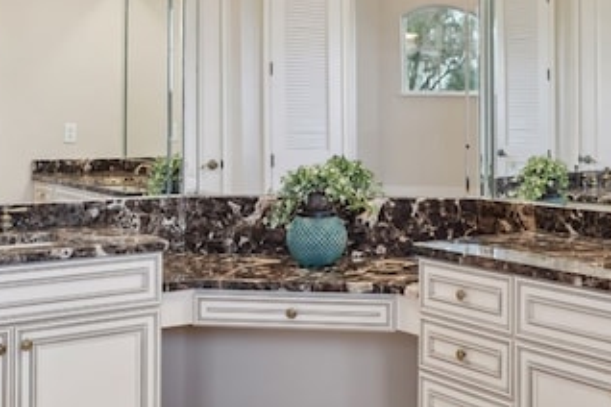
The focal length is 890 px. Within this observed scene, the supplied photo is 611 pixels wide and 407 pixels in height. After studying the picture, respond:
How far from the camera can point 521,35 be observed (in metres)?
3.10

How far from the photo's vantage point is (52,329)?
8.63 ft

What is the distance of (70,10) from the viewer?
3.17 m

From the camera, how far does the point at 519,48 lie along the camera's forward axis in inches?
122

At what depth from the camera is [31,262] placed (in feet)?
8.43

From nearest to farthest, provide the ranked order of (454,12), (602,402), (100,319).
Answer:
(602,402), (100,319), (454,12)

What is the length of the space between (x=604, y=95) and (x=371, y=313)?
3.44 ft

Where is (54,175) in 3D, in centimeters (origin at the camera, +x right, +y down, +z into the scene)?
(-85, -10, 317)

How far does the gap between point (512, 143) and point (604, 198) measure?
0.45m

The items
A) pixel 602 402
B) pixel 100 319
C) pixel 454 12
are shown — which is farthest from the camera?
pixel 454 12

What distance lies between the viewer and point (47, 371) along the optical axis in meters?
2.64

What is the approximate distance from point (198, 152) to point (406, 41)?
88cm

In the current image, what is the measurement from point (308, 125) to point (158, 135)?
55 cm

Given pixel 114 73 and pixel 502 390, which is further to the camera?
pixel 114 73

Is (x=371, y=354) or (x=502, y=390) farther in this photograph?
(x=371, y=354)

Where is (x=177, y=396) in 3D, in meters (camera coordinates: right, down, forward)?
(-0.47, 0.71, 3.46)

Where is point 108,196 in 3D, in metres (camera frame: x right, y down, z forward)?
(-0.69, -0.03, 3.25)

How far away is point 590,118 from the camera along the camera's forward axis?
2.91 meters

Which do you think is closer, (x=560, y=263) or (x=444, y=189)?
(x=560, y=263)

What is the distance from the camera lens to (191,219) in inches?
134

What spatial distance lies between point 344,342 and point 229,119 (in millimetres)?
925

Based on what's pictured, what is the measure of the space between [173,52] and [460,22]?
1066 mm

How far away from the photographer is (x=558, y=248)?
258cm
